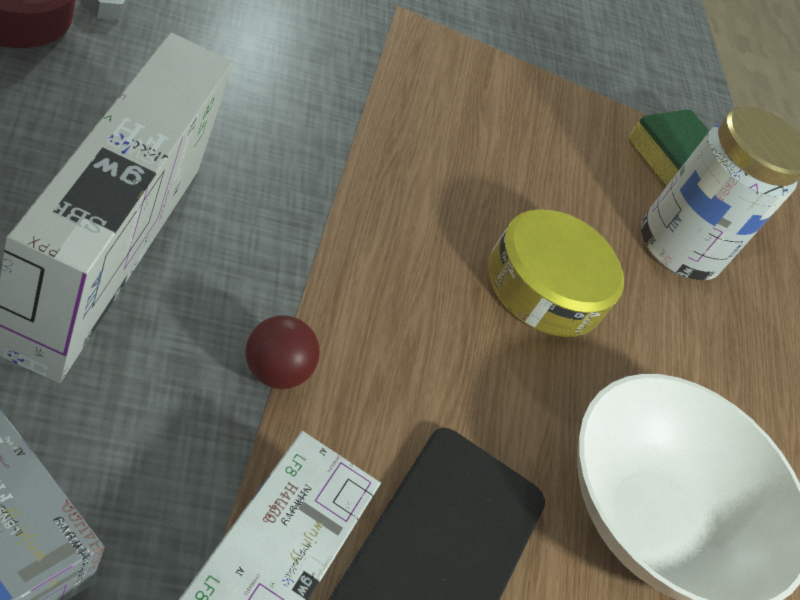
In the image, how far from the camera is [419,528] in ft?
1.878

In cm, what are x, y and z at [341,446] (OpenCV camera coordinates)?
(-3.2, 7.9, 59.7)

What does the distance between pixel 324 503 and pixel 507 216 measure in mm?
306

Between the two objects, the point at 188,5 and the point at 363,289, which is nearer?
the point at 363,289

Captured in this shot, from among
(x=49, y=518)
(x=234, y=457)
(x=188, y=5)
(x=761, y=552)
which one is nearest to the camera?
(x=49, y=518)

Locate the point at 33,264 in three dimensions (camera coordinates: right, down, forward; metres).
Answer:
(-0.166, -0.016, 0.500)

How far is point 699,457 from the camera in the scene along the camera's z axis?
2.201 feet

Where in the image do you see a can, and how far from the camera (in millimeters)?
[555, 273], 694 millimeters

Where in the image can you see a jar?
(723, 193)

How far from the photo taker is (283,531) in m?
0.510

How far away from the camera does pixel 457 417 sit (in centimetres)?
63.9

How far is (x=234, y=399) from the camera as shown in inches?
23.27

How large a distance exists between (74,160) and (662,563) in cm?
38.3

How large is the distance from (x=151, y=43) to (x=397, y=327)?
0.865 ft

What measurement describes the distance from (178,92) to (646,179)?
0.407m

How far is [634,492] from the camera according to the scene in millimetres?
647

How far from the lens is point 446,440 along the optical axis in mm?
615

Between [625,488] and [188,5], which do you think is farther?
[188,5]

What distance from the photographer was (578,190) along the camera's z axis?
81.5cm
